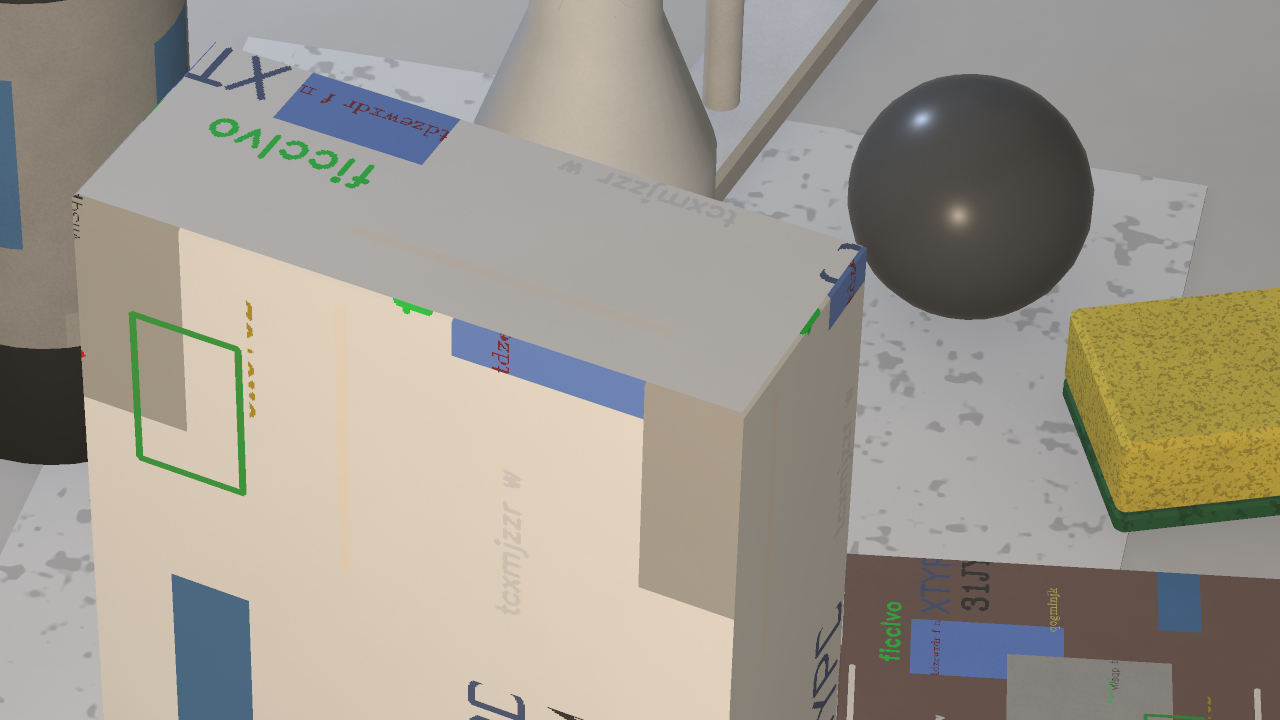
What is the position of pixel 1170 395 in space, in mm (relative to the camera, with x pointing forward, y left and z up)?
(1338, -138, -9)

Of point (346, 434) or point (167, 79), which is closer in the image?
point (346, 434)

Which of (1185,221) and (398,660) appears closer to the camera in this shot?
(398,660)

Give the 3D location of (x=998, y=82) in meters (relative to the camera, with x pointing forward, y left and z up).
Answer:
(1.383, -0.096, 0.075)

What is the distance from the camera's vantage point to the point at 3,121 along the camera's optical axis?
1.280 meters

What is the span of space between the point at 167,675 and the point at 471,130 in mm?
154

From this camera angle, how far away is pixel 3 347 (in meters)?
1.328

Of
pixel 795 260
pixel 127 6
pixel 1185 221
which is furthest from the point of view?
pixel 1185 221

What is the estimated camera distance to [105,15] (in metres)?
1.266

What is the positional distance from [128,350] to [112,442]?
2.9 centimetres

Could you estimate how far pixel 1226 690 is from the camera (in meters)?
1.251

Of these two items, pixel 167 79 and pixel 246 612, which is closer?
pixel 246 612

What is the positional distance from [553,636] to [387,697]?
2.15 inches

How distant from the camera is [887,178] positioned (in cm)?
137.2

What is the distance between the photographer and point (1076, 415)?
1370mm

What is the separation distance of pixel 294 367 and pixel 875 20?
45.0cm

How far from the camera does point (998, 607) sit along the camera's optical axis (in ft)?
4.173

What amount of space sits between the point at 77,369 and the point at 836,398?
11.63 inches

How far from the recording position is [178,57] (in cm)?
130.0

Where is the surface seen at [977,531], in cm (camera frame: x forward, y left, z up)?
(134.1, -8.8, -4.5)

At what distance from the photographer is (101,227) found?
1101 mm

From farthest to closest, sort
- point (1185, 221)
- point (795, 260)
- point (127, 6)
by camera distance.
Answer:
point (1185, 221), point (127, 6), point (795, 260)

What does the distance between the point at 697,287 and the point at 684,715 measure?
0.097 m
